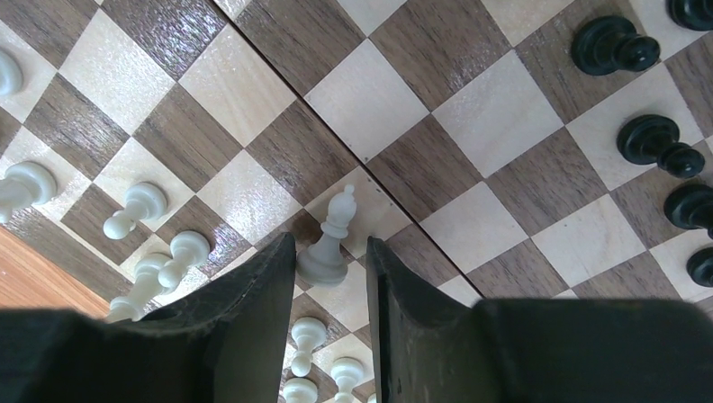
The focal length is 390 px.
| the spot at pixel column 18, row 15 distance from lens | 11.9 centimetres. |
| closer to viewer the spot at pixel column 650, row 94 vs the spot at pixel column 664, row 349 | The spot at pixel column 664, row 349. |
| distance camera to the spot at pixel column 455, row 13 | 11.0 centimetres. |
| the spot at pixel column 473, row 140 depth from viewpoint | 12.8 centimetres. |
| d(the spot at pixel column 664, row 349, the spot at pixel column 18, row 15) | 17.5 centimetres. |
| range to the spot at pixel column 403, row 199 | 14.1 centimetres. |
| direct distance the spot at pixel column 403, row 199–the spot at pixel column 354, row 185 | 1.9 centimetres. |
